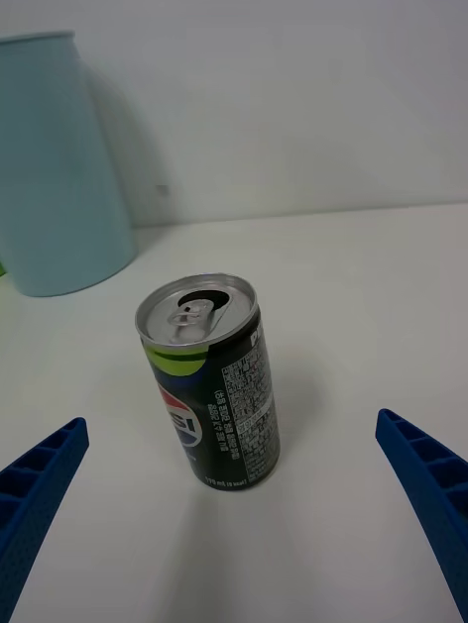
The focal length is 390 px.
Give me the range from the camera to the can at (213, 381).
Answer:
15.7 centimetres.
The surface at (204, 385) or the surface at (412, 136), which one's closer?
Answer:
The surface at (204, 385).
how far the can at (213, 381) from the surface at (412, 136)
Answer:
39.5 centimetres.
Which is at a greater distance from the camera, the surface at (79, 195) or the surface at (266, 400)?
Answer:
The surface at (79, 195).
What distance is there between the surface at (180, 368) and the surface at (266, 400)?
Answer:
5.0 centimetres.
